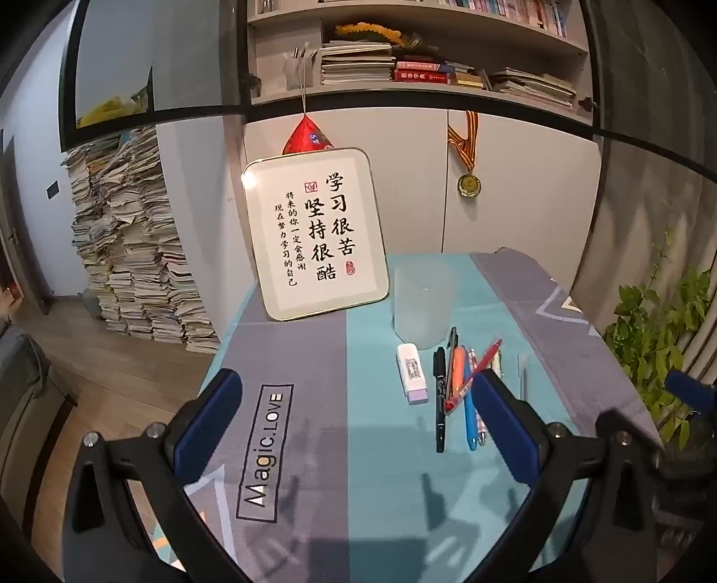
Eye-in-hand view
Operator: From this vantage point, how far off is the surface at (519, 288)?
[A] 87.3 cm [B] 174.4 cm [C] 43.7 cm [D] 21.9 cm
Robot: C
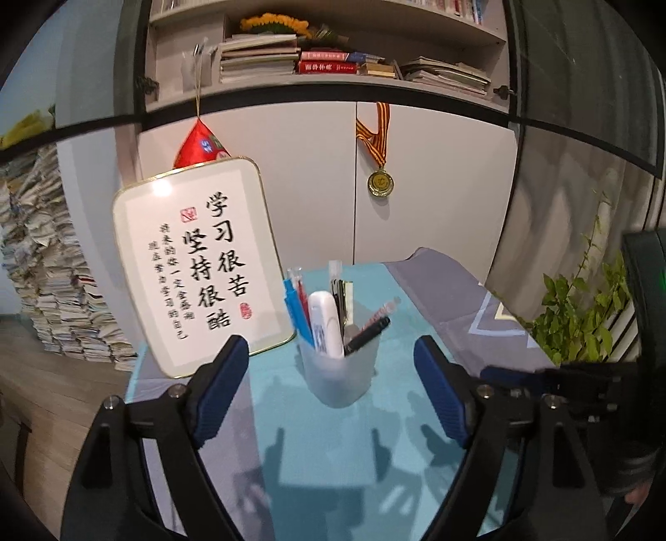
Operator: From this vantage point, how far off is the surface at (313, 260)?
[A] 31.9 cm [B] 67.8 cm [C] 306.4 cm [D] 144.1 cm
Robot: B
